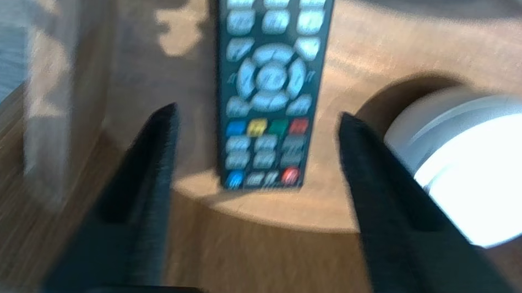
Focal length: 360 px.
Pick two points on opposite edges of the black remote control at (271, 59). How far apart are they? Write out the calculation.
Physical size: about 4.7 cm
Edges: (218, 59), (324, 59)
Size in the image = 324 - 218 = 106 px
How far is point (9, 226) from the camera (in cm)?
11.6
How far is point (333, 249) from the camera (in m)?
0.229
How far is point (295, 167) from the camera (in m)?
0.193
